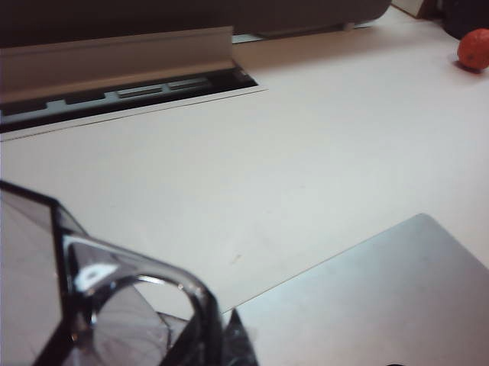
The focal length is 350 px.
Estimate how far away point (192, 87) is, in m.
0.550
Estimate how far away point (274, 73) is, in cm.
61.5
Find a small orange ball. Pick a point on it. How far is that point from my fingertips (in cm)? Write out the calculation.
Where the fingertips would meet: pixel (217, 322), depth ≈ 9.5 cm
Small orange ball: pixel (474, 47), depth ≈ 71.4 cm
Ahead = object depth - fingertip depth = 71.4 - 9.5 = 61.9 cm
Right of the fingertips ≈ 46.8 cm
Down from the fingertips ≈ -31.9 cm
Distance = sqrt(ahead^2 + right^2 + down^2) = sqrt(61.9^2 + 46.8^2 + (-31.9)^2) = 83.9 cm
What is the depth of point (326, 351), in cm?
26.6
